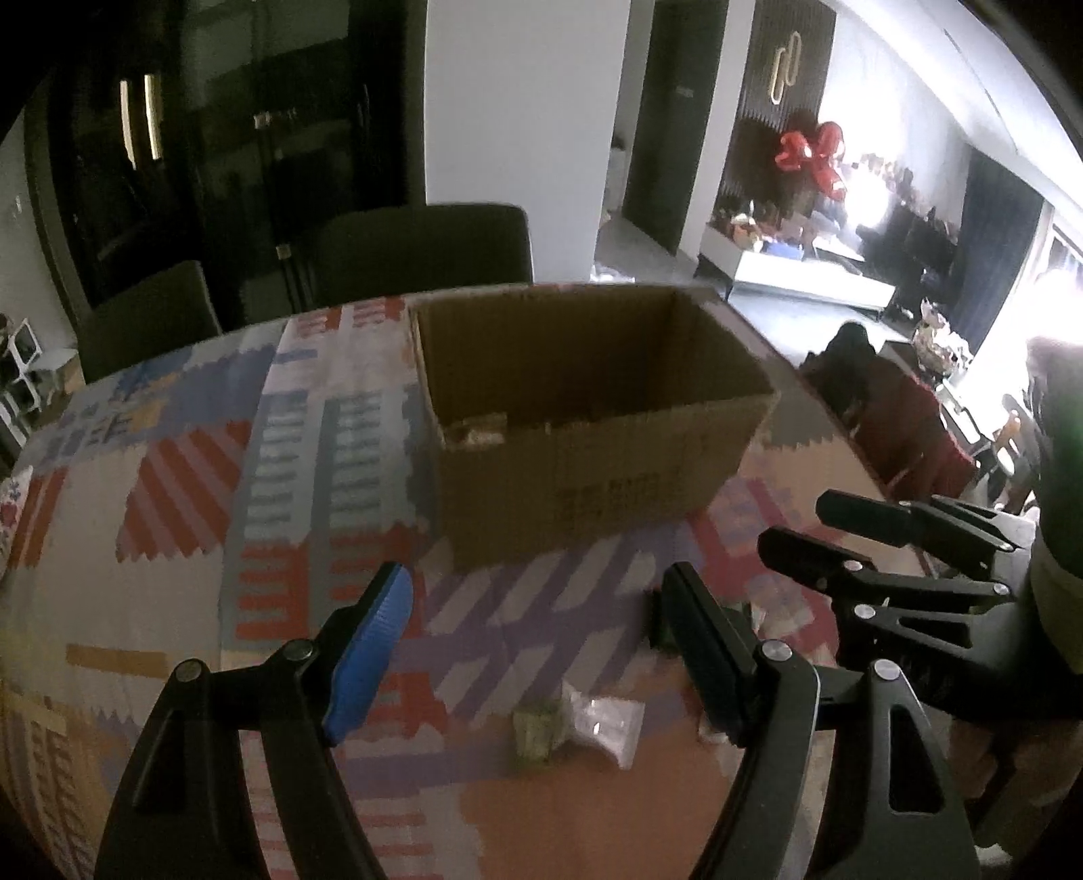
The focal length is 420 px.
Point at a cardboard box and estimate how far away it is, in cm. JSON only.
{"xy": [592, 411], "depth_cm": 41.7}
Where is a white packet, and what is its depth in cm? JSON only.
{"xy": [607, 722], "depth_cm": 23.0}
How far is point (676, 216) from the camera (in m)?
2.485
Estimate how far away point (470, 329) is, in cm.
30.6
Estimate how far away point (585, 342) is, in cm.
35.0
